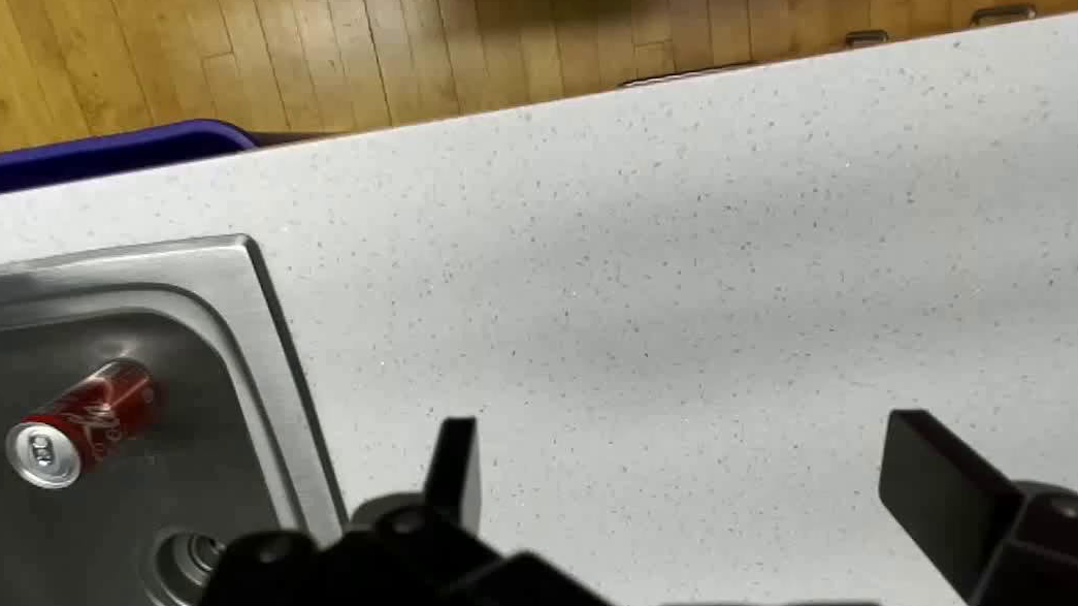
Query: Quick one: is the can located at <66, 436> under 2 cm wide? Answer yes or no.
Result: No.
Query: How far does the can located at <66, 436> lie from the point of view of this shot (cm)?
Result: 52.5 cm.
